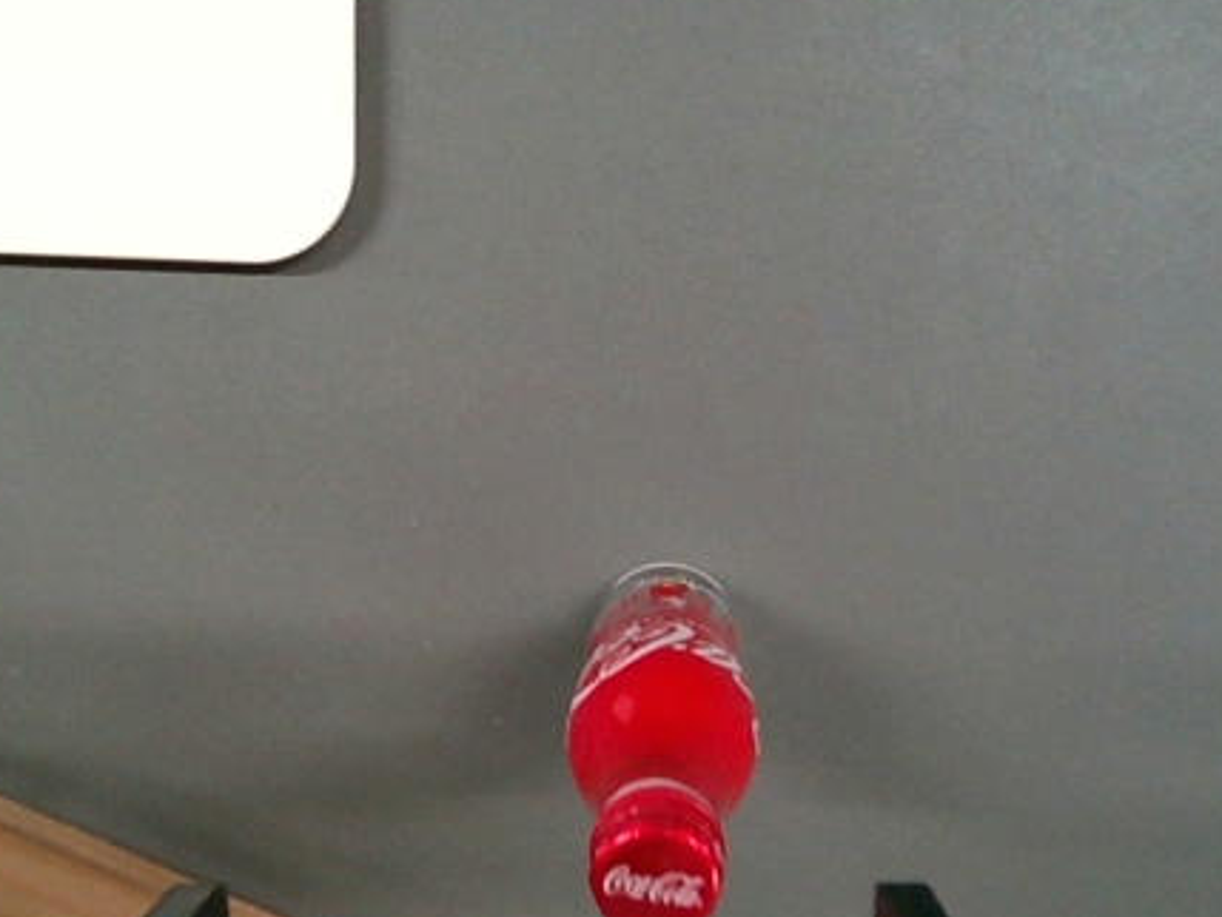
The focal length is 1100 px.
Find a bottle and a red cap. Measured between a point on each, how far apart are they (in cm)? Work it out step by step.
Bottle: pixel (662, 739), depth ≈ 26.3 cm
Red cap: pixel (656, 847), depth ≈ 21.2 cm
Offset in the image plane ≈ 1.2 cm
Depth offset = 26.3 − 21.2 = 5.1 cm
Distance = √(offset in the image plane² + depth offset²) = √(1.2² + 5.1²) = 5.2 cm
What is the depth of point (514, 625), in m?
0.40
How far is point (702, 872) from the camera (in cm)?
21.2
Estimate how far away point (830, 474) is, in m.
0.39
